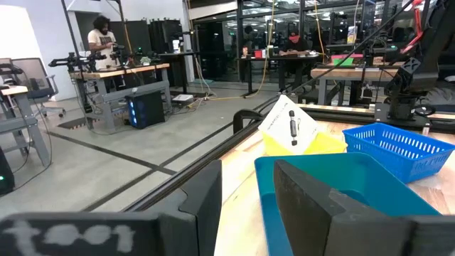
Prompt: To put the blue basket located at column 413, row 163 where the yellow box located at column 325, row 145 is, should it go right or left in the photo?
Response: left

Prompt: Quick check: if the gripper pushes 53 cm straight ahead, do the fingertips go beyond the blue basket located at column 413, row 163? True or false?
Response: true

